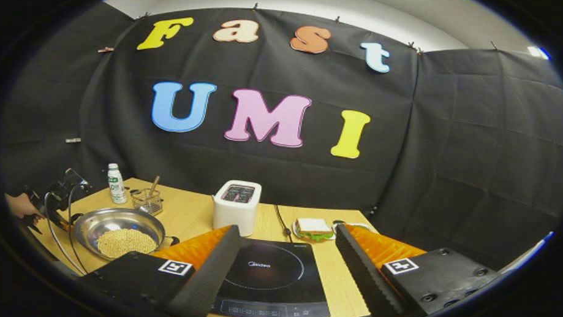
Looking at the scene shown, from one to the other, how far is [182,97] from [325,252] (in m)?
0.983

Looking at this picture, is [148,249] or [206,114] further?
[206,114]

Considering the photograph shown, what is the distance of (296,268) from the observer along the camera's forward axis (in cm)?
37.8

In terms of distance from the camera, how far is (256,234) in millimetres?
536

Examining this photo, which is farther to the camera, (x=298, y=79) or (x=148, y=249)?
(x=298, y=79)

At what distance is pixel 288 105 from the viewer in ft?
2.633

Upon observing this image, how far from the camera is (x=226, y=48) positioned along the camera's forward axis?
0.741 m

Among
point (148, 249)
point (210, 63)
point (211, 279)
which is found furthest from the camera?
point (210, 63)

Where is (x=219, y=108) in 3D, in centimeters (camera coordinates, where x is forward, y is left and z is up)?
(80.7, 29.1, 26.4)

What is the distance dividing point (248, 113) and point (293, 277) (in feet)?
2.412

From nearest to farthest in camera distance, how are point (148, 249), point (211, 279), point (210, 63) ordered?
point (211, 279), point (148, 249), point (210, 63)

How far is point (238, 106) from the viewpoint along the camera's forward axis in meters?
0.798

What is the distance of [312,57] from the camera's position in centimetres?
76.1

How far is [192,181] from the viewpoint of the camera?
878 millimetres

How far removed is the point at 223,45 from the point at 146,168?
34.40 inches

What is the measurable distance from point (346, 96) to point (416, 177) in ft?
2.090

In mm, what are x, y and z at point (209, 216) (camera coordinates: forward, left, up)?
(632, 273, -247)

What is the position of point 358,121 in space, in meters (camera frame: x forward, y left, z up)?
(0.840, -0.374, 0.210)

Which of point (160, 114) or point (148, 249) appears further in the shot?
point (160, 114)

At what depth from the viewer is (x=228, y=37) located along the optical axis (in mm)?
730

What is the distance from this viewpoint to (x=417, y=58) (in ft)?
2.420

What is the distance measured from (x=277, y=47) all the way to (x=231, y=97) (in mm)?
357

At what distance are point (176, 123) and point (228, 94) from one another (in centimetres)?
31.3
